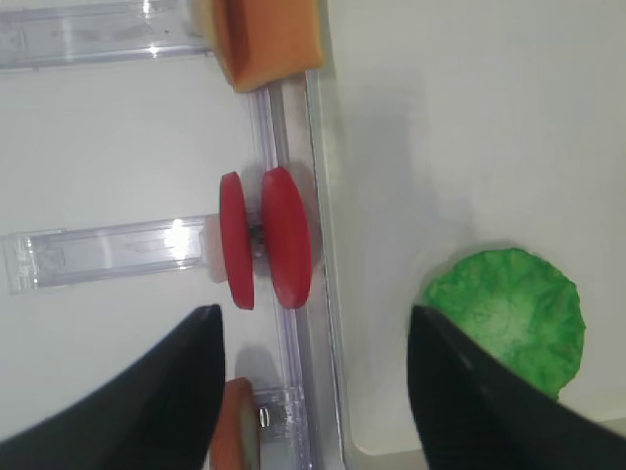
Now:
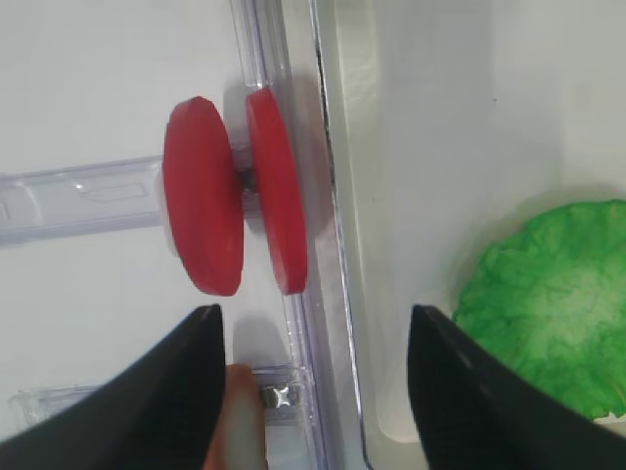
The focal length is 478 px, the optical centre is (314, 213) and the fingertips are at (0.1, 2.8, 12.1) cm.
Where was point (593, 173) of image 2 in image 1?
[497, 231]
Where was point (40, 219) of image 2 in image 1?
[92, 265]
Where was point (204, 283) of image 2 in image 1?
[240, 302]
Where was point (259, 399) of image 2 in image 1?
[257, 415]
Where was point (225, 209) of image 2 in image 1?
[246, 249]
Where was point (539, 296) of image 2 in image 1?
[468, 319]
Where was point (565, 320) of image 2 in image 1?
[489, 338]
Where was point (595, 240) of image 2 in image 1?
[503, 277]
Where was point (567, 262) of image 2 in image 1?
[486, 294]
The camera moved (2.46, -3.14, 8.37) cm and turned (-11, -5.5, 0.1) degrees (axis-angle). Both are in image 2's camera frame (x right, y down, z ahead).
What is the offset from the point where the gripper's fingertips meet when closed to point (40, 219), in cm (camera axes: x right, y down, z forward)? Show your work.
In image 1: (92, 265)
Lens distortion: small
Corrected for the turn = (92, 265) rotated by (11, 5.5, -0.1) degrees = (146, 173)
Shift in x = 146 − 40 = 106 px
Pixels from centre = 146 − 314 = -168 px
Depth = (focal length × move right − pixels from centre × move ahead) ÷ shift = (478 × 2.46 − (-168) × 8.37) ÷ 106 = (1175.88 − (-1406.16)) ÷ 106 = 2582.04 ÷ 106 = 24.4 cm
Right of the camera ≈ -13.8 cm
Down from the camera ≈ 0.3 cm
Offset = (right, down, depth) − fingertips = (-13.8, 0.3, 24.4) − (0.1, 2.8, 12.1) = (-13.9, -2.5, 12.3) cm
Between the fingers? no
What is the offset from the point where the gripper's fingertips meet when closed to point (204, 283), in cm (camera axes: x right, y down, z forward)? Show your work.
In image 1: (240, 302)
Lens distortion: small
Corrected for the turn = (240, 302) rotated by (11, 5.5, -0.1) degrees = (287, 209)
Shift in x = 287 − 204 = 83 px
Pixels from centre = 287 − 314 = -27 px
Depth = (focal length × move right − pixels from centre × move ahead) ÷ shift = (478 × 2.46 − (-27) × 8.37) ÷ 83 = (1175.88 − (-225.99)) ÷ 83 = 1401.87 ÷ 83 = 16.9 cm
Right of the camera = (x − centre x) × depth ÷ focal length = (204 − 314) × 16.9 ÷ 478 = -3.9 cm
Down from the camera = (y − centre y) × depth ÷ focal length = (283 − 213) × 16.9 ÷ 478 = 2.5 cm
Offset = (right, down, depth) − fingertips = (-3.9, 2.5, 16.9) − (0.1, 2.8, 12.1) = (-4.0, -0.3, 4.8) cm
Between the fingers? no
